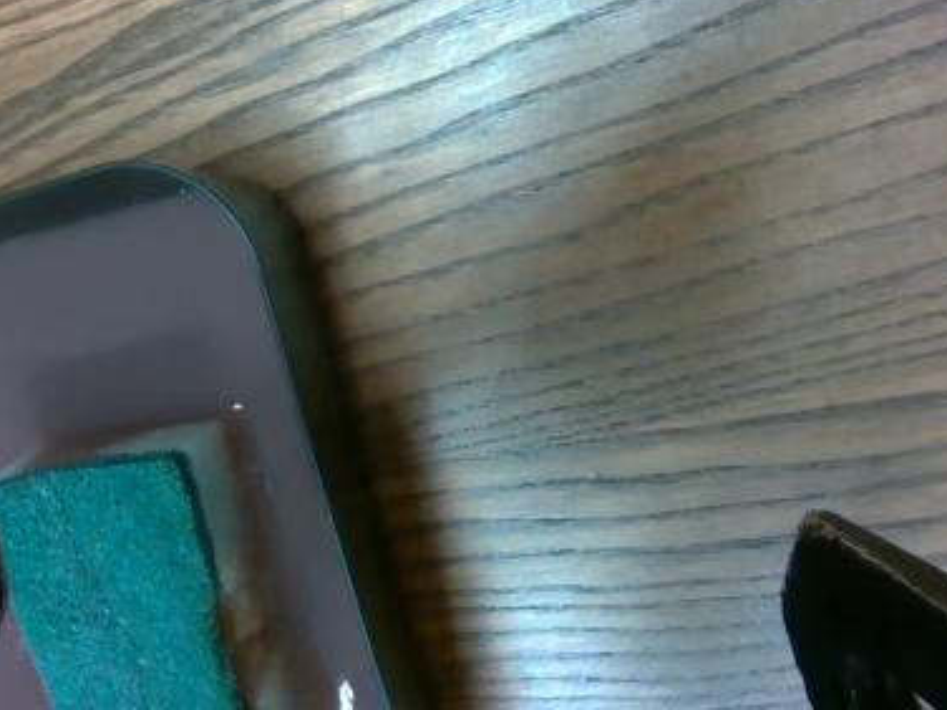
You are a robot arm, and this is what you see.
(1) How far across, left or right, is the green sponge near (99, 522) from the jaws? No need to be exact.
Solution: Left 6cm
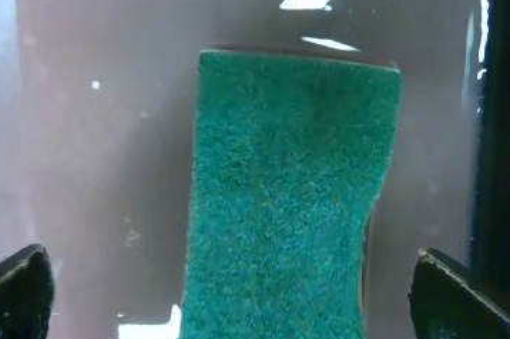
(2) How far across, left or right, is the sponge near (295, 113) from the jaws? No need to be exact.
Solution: Right 2cm
